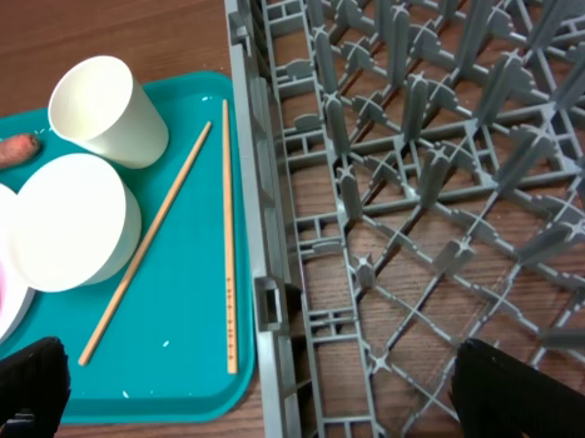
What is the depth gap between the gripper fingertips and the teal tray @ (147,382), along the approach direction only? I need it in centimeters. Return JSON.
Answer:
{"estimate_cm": 16.9}
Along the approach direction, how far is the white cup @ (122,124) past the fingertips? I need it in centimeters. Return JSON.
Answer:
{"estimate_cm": 24.9}
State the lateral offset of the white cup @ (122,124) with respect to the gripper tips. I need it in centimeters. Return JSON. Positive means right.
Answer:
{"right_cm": -11.1}
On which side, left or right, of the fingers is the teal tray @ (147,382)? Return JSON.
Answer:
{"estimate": "left"}
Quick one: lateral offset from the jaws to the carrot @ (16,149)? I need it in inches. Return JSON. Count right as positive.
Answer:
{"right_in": -9.8}
